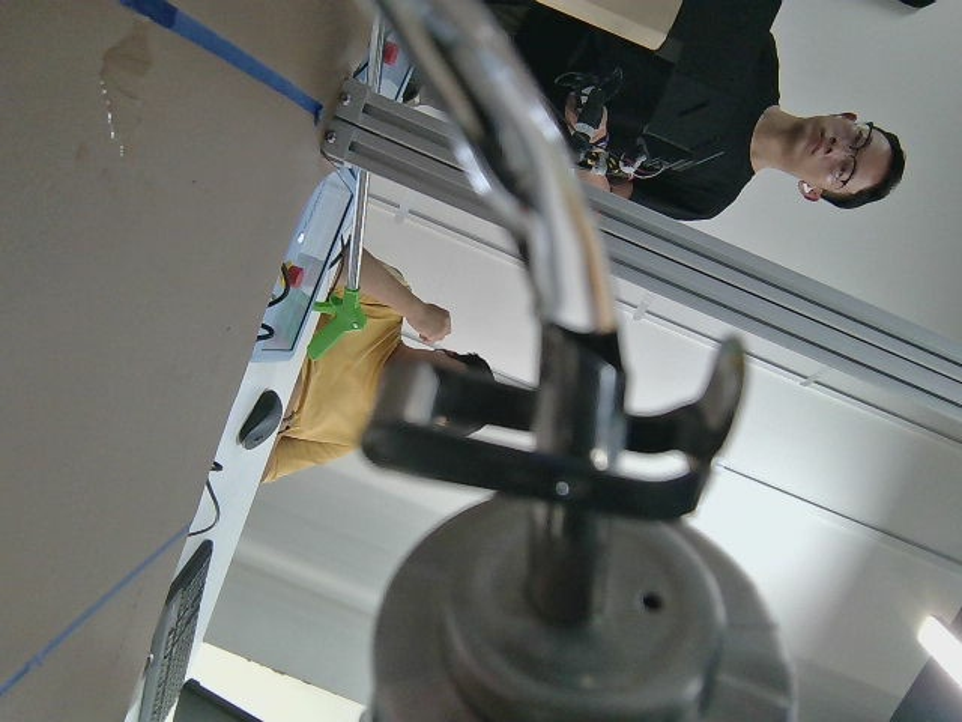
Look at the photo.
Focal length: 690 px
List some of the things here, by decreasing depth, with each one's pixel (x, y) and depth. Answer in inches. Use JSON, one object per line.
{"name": "black computer mouse", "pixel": [265, 417], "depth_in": 45.0}
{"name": "green plastic clamp", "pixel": [346, 315], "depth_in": 42.9}
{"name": "aluminum extrusion beam", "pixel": [674, 260], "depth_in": 22.8}

